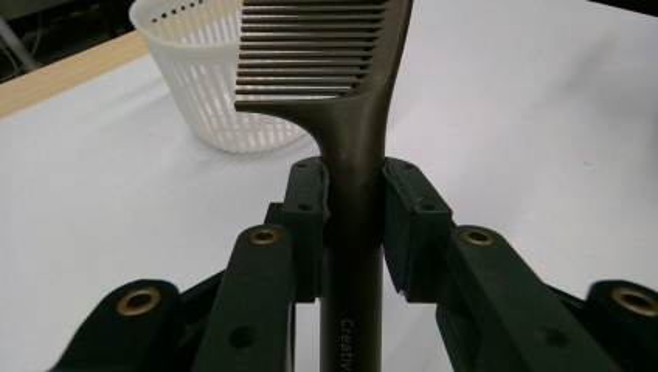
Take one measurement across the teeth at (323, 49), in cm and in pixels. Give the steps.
True size ≈ 3.6 cm
Opposite edges: (241, 49), (373, 49)
Apparent size = 373 - 241 = 132 px
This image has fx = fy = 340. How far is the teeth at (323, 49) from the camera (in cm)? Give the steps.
Distance from the camera = focal length * true size / apparent size = 340 * 3.6 / 132 = 9.3 cm
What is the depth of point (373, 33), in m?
0.092
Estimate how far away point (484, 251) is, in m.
0.067
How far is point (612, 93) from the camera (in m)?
0.299
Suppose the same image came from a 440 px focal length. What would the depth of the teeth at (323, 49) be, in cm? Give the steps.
Distance from the camera = focal length * true size / apparent size = 440 * 3.6 / 132 = 12.0 cm
